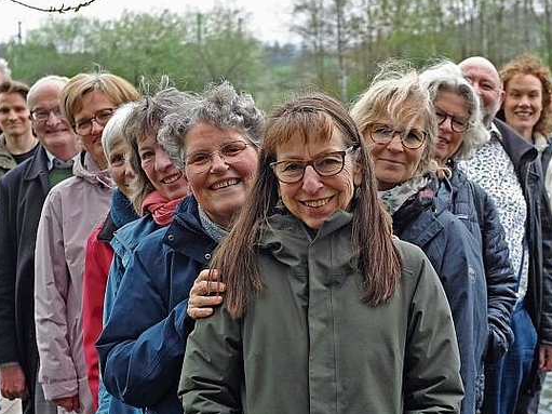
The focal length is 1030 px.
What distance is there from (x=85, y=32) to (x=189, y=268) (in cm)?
2666

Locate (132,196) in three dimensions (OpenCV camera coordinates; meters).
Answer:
(-0.39, -0.03, 2.80)

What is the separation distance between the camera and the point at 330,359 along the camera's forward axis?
2031 millimetres

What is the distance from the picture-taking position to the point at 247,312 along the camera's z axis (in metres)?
2.09

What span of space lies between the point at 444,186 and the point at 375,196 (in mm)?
713

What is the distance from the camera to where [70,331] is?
331 cm

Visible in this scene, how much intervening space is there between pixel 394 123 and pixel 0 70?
9.99 ft

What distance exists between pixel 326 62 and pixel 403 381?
1180 inches

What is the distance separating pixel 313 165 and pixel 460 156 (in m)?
1.13

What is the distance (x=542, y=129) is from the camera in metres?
4.04

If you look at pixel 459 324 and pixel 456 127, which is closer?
pixel 459 324

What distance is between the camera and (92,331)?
279 centimetres

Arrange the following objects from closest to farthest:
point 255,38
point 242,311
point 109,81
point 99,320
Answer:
point 242,311 < point 99,320 < point 109,81 < point 255,38

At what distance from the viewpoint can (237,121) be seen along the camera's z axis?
7.88 ft

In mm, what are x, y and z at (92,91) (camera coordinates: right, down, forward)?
(-599, -377, 3332)

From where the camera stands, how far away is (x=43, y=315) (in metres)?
3.27

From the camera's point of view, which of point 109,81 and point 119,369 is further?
point 109,81

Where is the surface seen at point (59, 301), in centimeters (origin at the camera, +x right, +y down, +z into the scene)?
(-69, 30, 329)

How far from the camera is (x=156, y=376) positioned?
2194 millimetres

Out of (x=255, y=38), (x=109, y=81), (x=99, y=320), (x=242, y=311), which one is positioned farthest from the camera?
(x=255, y=38)

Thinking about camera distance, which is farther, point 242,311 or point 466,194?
point 466,194

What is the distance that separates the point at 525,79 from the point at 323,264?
219 centimetres

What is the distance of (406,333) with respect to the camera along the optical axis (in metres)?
2.12
